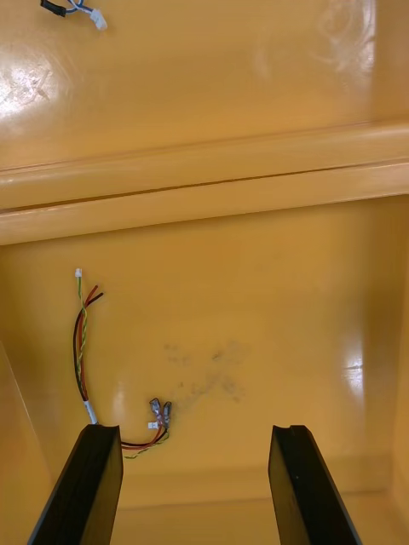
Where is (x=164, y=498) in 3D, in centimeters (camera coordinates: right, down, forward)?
(-3.0, 20.6, 30.2)

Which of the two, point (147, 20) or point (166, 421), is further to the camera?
point (166, 421)

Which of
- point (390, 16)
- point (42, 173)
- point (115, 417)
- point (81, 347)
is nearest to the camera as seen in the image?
point (42, 173)

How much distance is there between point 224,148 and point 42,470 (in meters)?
0.30

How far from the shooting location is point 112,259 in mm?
229

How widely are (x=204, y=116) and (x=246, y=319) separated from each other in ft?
0.45

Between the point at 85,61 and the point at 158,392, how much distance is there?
0.23 m

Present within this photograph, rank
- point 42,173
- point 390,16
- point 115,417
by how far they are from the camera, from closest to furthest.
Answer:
1. point 42,173
2. point 390,16
3. point 115,417

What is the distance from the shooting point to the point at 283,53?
7.46 inches

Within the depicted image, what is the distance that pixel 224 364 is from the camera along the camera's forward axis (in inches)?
10.06

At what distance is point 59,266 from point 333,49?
216mm

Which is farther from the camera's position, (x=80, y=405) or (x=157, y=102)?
(x=80, y=405)

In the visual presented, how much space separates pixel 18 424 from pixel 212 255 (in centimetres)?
20.7

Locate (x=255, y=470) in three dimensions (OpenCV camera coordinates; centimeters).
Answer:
(5.0, 17.3, 29.0)

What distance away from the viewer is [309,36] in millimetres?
187

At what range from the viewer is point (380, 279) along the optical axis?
0.23m

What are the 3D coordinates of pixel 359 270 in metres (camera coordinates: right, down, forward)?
(0.112, -0.001, 0.231)

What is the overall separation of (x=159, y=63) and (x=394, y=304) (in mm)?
222

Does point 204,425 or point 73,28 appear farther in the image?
point 204,425

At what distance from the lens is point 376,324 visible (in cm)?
24.4

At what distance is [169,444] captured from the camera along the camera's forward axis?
0.28m

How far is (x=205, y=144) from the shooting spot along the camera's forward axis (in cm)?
20.4

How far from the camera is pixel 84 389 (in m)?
0.26
